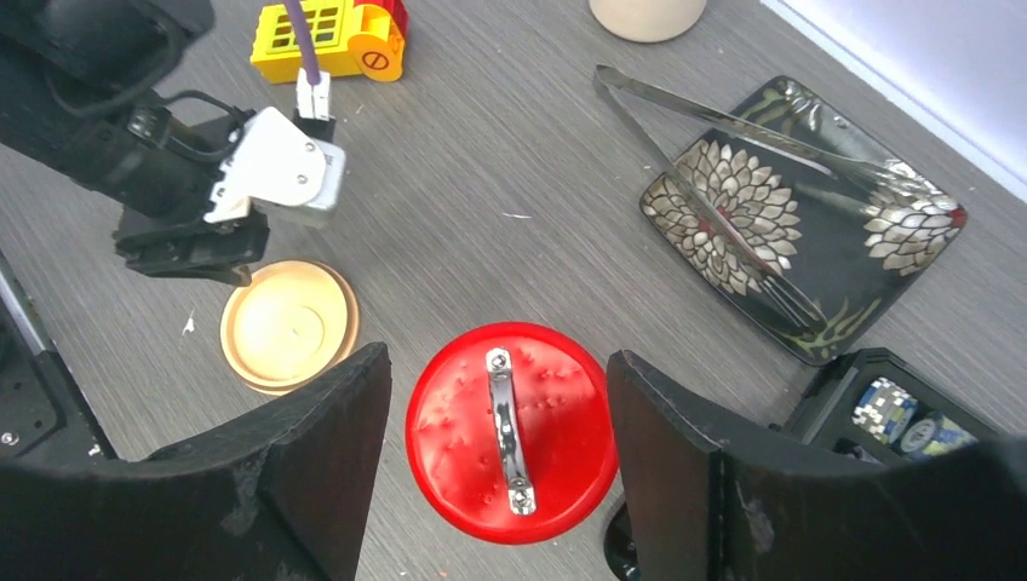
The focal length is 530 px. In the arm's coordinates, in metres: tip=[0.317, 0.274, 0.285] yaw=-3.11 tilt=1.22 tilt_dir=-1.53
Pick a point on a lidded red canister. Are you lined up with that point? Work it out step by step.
Lidded red canister: pixel (512, 431)
Going straight down, the gripper lands at: (506, 405)
Error right in the image ≈ 0.003 m
Error up in the image ≈ -0.011 m
Image right, in the arm's axes = (cos(yaw), sin(yaw)) = (cos(-3.11), sin(-3.11)) = (-1.000, -0.032)
Image up, in the arm's axes = (-sin(yaw), cos(yaw)) = (0.032, -1.000)
Move = error right × image right + error up × image up = 0.003 × (-1.000, -0.032) + (-0.011) × (0.032, -1.000) = (-0.003, 0.011) m
Goal = tip + move = (0.317, 0.274) + (-0.003, 0.011) = (0.314, 0.285) m
Length of the move = √((-0.003)² + 0.011²) = 0.011 m
Lined up (within 0.02 m)? 0.011 < 0.02, so yes
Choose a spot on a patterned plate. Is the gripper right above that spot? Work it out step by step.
Patterned plate: pixel (847, 291)
Going straight down, the gripper lands at: (506, 405)
Error right in the image ≈ 0.264 m
Error up in the image ≈ 0.108 m
Image right, in the arm's axes = (cos(yaw), sin(yaw)) = (cos(-3.11), sin(-3.11)) = (-1.000, -0.032)
Image up, in the arm's axes = (-sin(yaw), cos(yaw)) = (0.032, -1.000)
Move = error right × image right + error up × image up = 0.264 × (-1.000, -0.032) + 0.108 × (0.032, -1.000) = (-0.261, -0.116) m
Goal = tip + move = (0.317, 0.274) + (-0.261, -0.116) = (0.056, 0.158) m
Length of the move = √((-0.261)² + (-0.116)²) = 0.286 m
Lined up (within 0.02 m)? 0.286 ≥ 0.02, so no
